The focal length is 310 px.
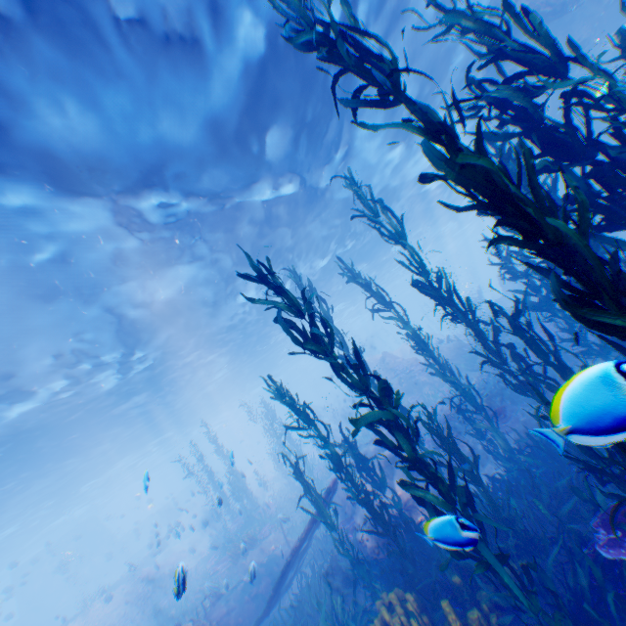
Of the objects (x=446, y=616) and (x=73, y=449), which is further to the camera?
(x=73, y=449)

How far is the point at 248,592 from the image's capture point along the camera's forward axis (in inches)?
441

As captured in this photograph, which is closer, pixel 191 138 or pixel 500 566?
pixel 500 566

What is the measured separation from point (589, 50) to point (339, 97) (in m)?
13.3

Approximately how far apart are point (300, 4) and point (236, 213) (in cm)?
983

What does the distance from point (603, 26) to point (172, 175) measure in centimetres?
1921

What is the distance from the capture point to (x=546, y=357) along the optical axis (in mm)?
5098

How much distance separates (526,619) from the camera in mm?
4535

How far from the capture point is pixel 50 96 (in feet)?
20.7

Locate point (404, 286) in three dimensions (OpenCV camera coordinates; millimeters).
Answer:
(18937, -5570, 64812)

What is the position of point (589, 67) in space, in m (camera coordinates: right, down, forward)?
(2.89, -2.57, 3.27)

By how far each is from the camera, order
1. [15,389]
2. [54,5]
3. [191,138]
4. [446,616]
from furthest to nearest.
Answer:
[15,389] → [191,138] → [54,5] → [446,616]

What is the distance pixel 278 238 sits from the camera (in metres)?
16.6

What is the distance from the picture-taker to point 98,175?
8172mm

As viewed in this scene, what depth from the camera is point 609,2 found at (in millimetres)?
12461

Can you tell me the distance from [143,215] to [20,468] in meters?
20.9

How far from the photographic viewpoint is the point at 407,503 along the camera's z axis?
364 inches

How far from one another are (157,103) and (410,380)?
1983 cm

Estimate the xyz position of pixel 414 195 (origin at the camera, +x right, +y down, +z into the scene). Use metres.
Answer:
(7.84, -9.13, 24.23)

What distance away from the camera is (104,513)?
6078cm

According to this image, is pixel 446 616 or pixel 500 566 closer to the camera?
pixel 500 566

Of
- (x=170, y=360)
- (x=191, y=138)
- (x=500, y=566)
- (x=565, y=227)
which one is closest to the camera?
(x=565, y=227)

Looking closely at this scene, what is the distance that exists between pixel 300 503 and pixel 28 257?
732 inches
